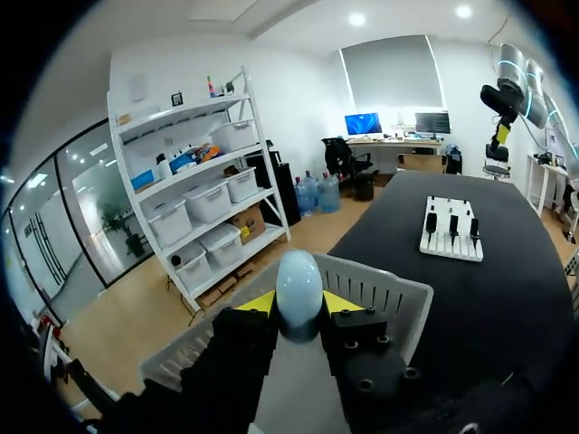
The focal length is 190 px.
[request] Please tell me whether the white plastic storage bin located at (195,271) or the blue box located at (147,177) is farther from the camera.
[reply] The white plastic storage bin.
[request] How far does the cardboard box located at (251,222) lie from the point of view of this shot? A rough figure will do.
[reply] 69 inches.
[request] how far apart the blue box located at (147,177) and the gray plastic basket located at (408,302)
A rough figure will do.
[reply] 57 inches.
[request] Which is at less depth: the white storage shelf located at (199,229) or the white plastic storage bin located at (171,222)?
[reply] The white plastic storage bin.
